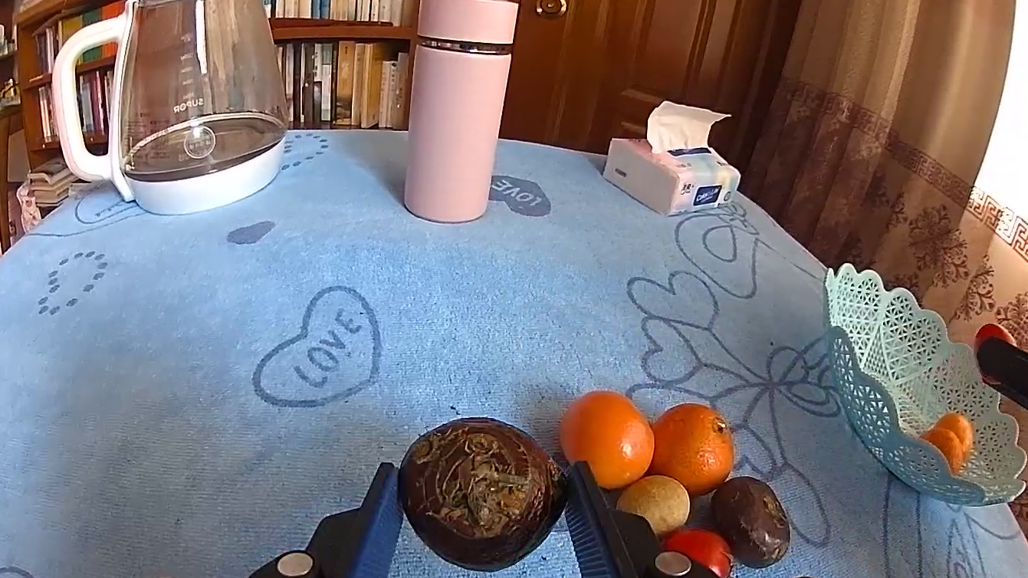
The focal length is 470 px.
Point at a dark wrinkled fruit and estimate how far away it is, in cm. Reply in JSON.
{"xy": [481, 492], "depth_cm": 10.6}
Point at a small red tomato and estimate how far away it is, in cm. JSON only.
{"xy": [707, 548], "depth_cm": 14.3}
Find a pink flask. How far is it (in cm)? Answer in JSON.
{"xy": [460, 70], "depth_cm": 25.9}
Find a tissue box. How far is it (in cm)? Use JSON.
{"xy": [673, 181], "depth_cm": 38.6}
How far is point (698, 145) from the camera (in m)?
0.432
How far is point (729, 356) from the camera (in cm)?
26.0
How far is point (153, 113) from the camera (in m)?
0.255
